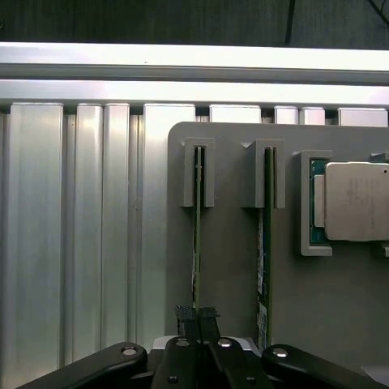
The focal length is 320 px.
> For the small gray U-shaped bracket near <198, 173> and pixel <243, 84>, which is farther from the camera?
pixel <243, 84>
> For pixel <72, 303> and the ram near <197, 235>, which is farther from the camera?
pixel <72, 303>
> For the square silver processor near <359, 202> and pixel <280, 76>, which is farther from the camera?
pixel <280, 76>
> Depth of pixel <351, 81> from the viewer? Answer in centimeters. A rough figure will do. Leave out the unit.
21
